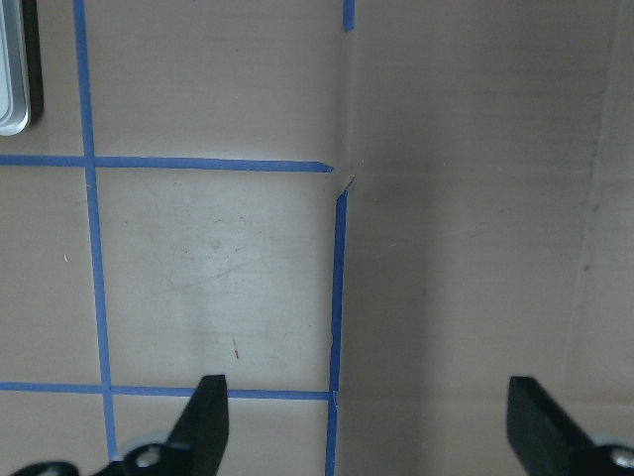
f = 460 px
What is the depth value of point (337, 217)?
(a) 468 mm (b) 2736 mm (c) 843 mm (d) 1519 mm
(a) 468 mm
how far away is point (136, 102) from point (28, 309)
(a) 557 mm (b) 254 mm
(b) 254 mm
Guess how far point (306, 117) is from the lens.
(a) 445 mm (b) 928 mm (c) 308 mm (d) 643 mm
(a) 445 mm
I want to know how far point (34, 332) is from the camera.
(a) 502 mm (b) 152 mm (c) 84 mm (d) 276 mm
(a) 502 mm
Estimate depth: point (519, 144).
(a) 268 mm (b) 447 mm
(b) 447 mm
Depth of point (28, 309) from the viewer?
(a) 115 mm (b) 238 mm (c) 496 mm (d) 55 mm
(c) 496 mm
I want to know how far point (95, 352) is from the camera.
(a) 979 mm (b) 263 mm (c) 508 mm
(c) 508 mm
